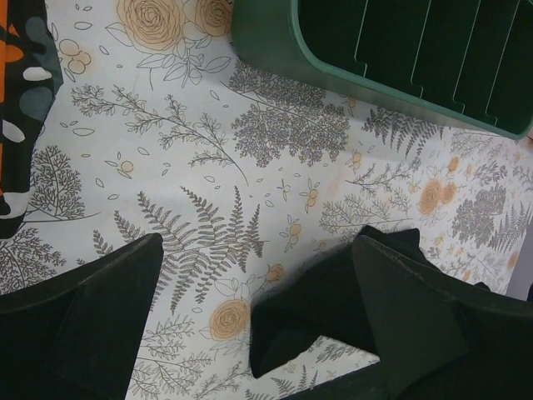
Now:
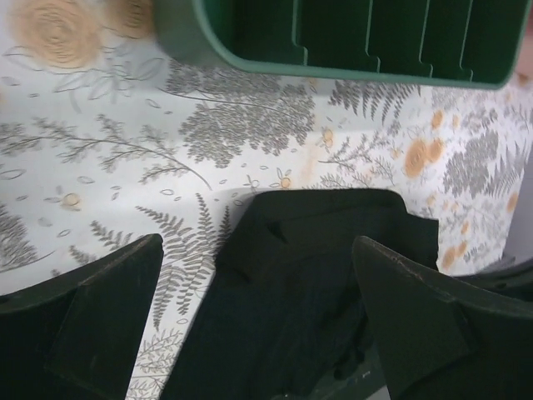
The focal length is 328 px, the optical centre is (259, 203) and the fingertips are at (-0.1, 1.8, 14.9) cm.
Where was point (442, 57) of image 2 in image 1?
[472, 99]
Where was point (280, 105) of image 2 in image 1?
[320, 121]
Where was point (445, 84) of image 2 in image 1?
[474, 124]
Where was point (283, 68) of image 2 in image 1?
[348, 75]
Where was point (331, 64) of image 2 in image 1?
[384, 82]
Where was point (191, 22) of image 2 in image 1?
[281, 21]
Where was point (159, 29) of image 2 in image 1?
[234, 32]
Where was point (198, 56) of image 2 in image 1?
[266, 59]
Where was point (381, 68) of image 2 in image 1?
[423, 96]
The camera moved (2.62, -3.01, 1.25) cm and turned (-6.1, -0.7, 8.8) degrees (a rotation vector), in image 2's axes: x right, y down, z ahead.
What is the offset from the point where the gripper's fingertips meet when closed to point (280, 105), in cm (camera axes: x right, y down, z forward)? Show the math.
Same point in image 1: (320, 121)
Lens distortion: small
With the camera's turn undone = (320, 121) rotated by (6.1, 0.7, -8.8) degrees = (310, 74)
Parallax in y = 74 - 105 = -31 px
Pixels from centre = 74 - 203 = -129 px
Depth = (focal length * move down - pixels from centre * move ahead) / parallax = (328 * (-3.01) - (-129) * 1.25) / (-31) = (-987.28 - (-161.25)) / (-31) = -826.03 / (-31) = 26.6 cm
Right of the camera = (x - centre x) * depth / focal length = (280 - 259) * 26.6 / 328 = 1.7 cm
Down from the camera = (y - centre y) * depth / focal length = (105 - 203) * 26.6 / 328 = -7.9 cm
Offset = (right, down, depth) - fingertips = (1.7, -7.9, 26.6) - (-0.1, 1.8, 14.9) = (1.8, -9.7, 11.7) cm
Between the fingers? no
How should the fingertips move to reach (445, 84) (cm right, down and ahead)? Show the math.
Same point in image 1: (474, 124)
Lens distortion: small
With the camera's turn undone = (474, 124) rotated by (6.1, 0.7, -8.8) degrees = (470, 51)
Parallax in y = 51 - 84 = -33 px
Pixels from centre = 51 - 203 = -152 px
Depth = (focal length * move down - pixels from centre * move ahead) / parallax = (328 * (-3.01) - (-152) * 1.25) / (-33) = (-987.28 - (-190)) / (-33) = -797.28 / (-33) = 24.2 cm
Right of the camera: about 13.9 cm
Down from the camera: about -8.9 cm
Offset = (right, down, depth) - fingertips = (13.9, -8.9, 24.2) - (-0.1, 1.8, 14.9) = (14.0, -10.7, 9.3) cm
Between the fingers? no
